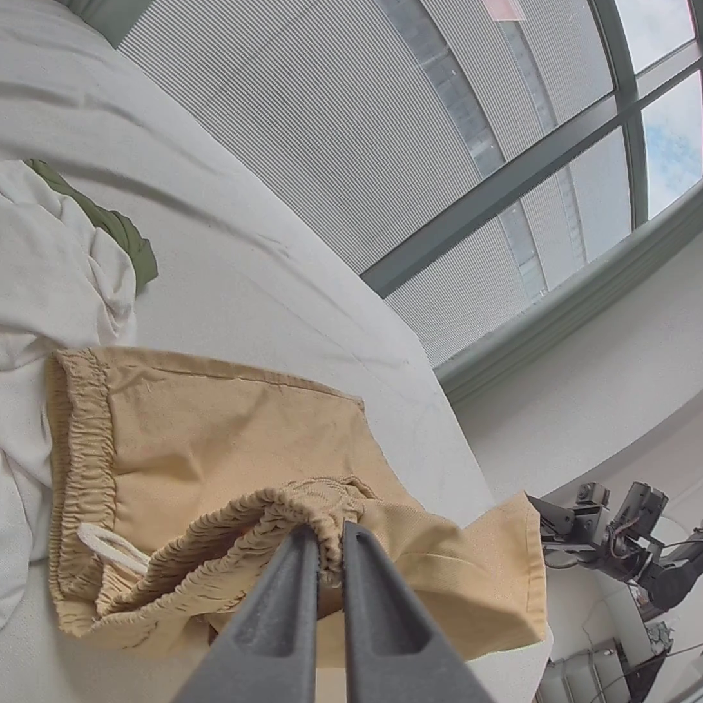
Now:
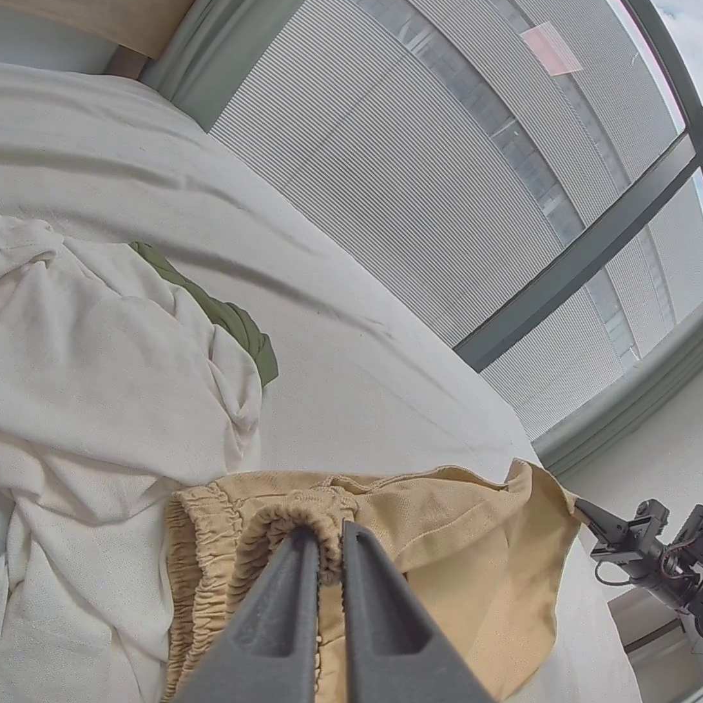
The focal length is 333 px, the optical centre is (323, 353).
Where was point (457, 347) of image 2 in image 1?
[364, 272]
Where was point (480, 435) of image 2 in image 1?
[373, 349]
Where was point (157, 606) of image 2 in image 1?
[39, 437]
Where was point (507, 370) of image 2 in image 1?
[412, 296]
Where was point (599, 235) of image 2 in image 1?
[515, 172]
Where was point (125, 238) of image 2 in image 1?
[21, 156]
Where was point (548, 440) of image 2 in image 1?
[449, 367]
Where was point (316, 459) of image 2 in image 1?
[193, 348]
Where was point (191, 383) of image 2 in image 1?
[69, 269]
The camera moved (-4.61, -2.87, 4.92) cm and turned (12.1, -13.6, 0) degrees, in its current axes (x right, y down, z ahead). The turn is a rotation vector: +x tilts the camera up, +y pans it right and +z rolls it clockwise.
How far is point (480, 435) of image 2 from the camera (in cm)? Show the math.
Same point in image 1: (373, 349)
Lens distortion: too large to triangulate
Depth ≈ 71.1 cm
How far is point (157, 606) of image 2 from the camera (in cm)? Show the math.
Same point in image 1: (39, 437)
Lens distortion: too large to triangulate
Depth ≈ 10.8 cm
